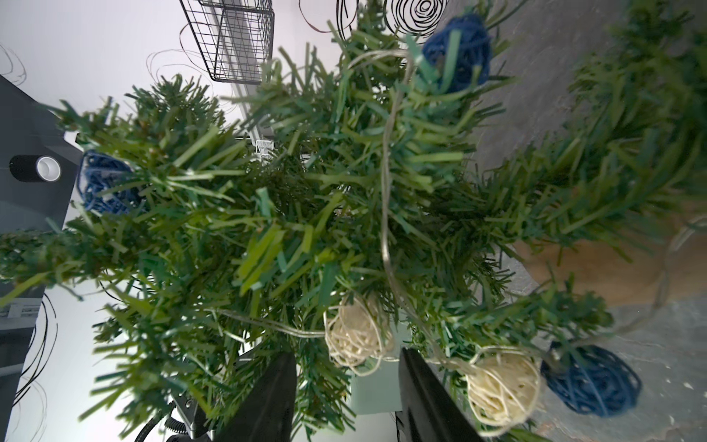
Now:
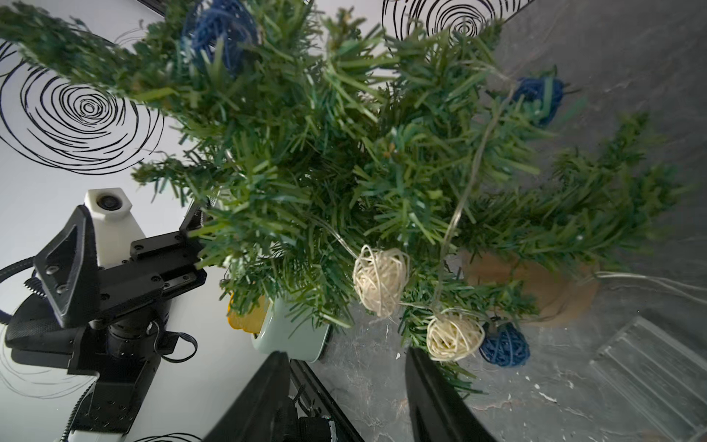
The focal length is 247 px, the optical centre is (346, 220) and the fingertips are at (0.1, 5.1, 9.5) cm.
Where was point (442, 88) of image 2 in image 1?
[325, 111]
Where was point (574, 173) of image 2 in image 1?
[595, 90]
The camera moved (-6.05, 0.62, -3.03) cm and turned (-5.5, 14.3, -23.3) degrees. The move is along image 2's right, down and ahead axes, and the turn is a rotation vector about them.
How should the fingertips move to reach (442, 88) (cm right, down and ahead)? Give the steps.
In image 1: (325, 111)
Lens distortion: small
Corrected for the turn = (325, 111) rotated by (5.5, -14.3, 23.3) degrees = (314, 66)
Disparity in x = 314 − 442 = -128 px
Pixels from centre = 314 − 346 = -32 px
Depth = (focal length × move right − pixels from centre × move ahead) / disparity = (247 × (-6.05) − (-32) × (-3.03)) / (-128) = (-1494.35 − 96.96) / (-128) = -1591.31 / (-128) = 12.4 cm
Right of the camera ≈ 4.8 cm
Down from the camera ≈ -6.2 cm
Offset = (right, down, depth) − fingertips = (4.8, -6.2, 12.4) − (0.1, 5.1, 9.5) = (4.7, -11.3, 2.9) cm
Would the fingertips close on that exact spot? no
